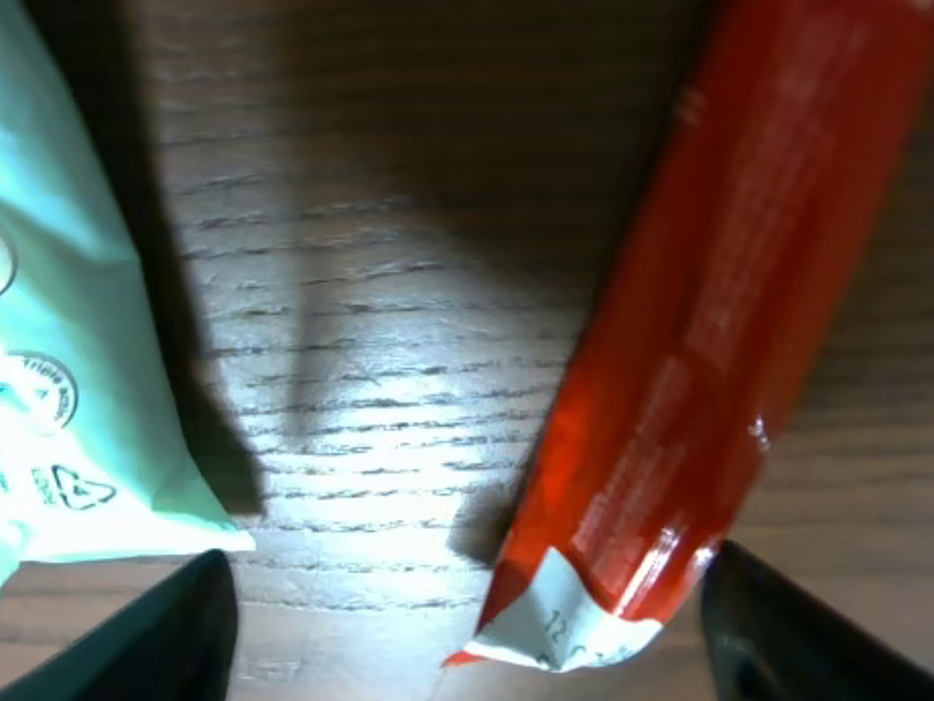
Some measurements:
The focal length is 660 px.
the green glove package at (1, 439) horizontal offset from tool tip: 61 millimeters left.
